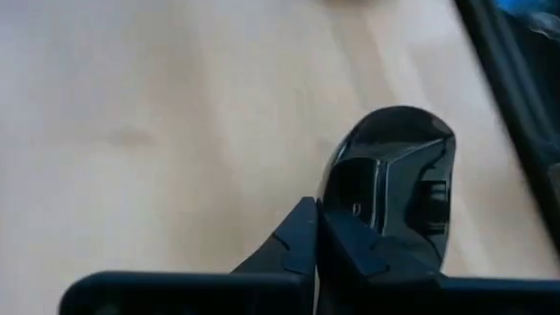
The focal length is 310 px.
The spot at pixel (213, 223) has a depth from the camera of 17.0 cm.
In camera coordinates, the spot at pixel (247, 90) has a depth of 18.4 cm.
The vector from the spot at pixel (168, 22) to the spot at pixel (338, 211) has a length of 15.7 cm.
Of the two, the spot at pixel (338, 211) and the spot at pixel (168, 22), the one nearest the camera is the spot at pixel (338, 211).
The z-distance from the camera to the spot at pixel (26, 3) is 17.5 cm.
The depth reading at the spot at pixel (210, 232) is 17.0 cm.
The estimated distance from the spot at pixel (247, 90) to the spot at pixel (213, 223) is 7.9 cm.
